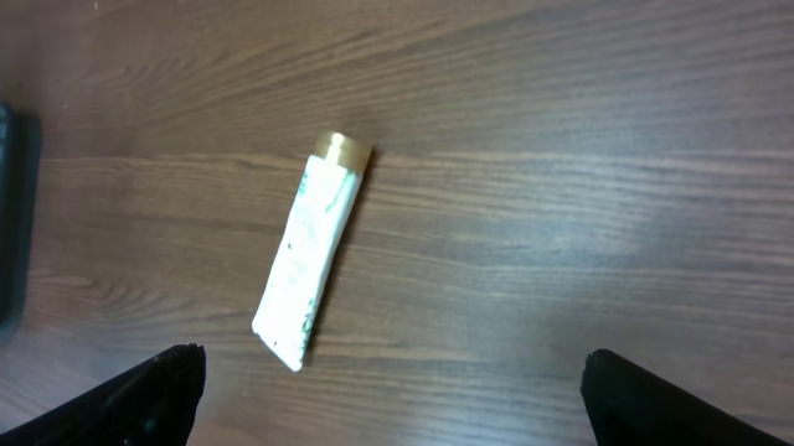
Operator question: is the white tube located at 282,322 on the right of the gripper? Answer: nope
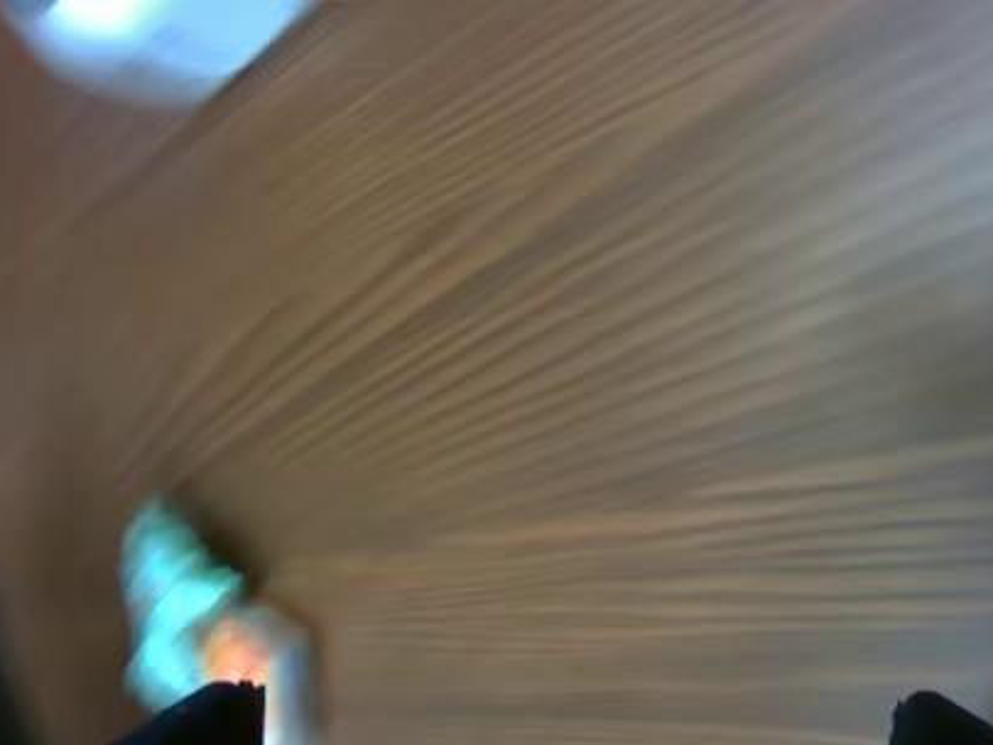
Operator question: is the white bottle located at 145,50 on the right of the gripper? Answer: nope
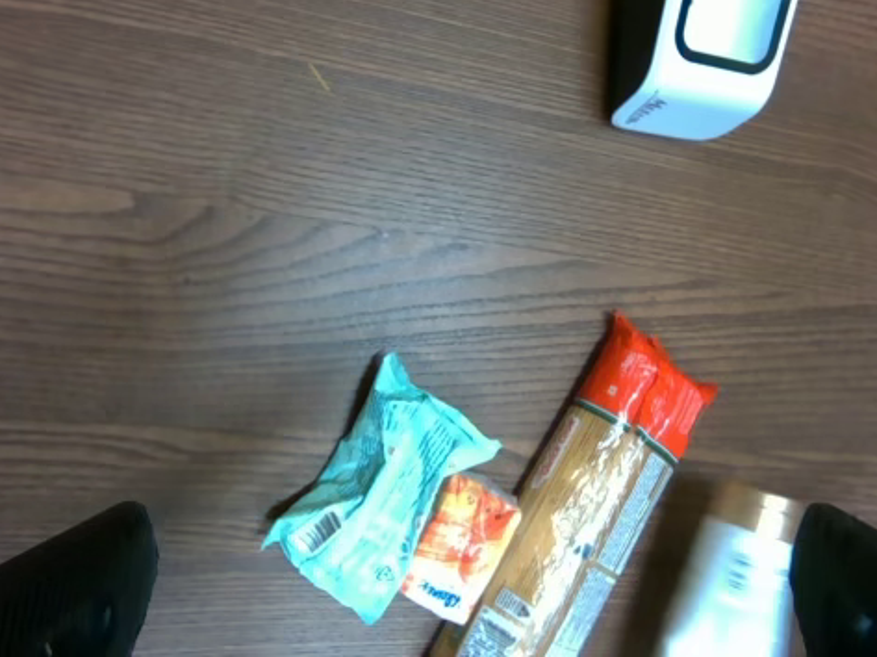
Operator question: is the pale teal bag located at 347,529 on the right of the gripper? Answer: nope
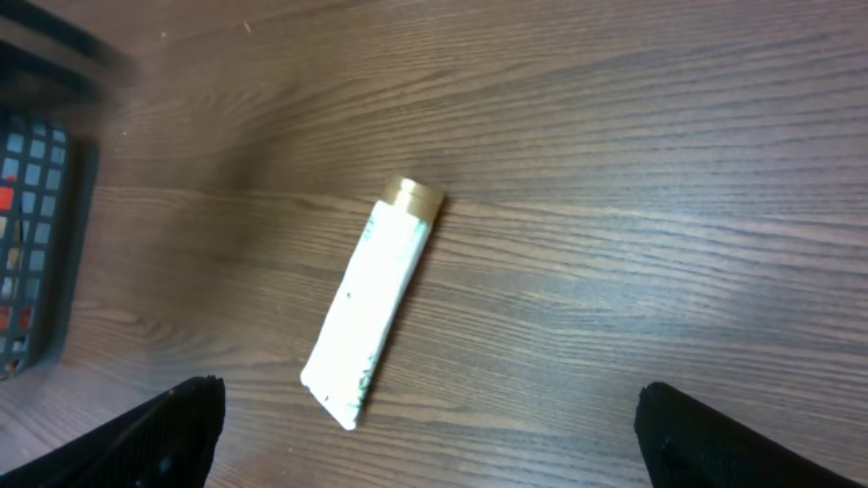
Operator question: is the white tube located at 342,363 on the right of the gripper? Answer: nope
